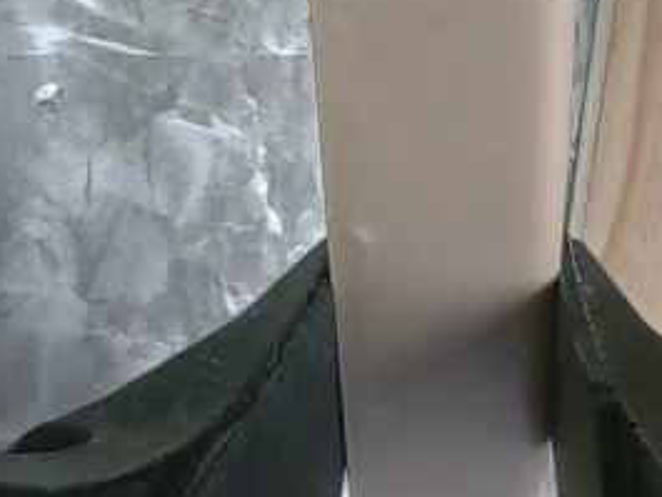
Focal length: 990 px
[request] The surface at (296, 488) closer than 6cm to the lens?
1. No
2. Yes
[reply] 1
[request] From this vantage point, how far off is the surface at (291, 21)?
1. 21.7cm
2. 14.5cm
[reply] 1
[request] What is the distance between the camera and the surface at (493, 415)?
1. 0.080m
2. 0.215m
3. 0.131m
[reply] 3
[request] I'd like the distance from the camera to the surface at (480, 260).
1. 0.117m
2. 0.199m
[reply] 1
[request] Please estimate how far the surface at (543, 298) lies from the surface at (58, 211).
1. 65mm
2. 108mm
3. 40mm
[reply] 2
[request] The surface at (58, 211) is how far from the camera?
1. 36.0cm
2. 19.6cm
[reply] 2
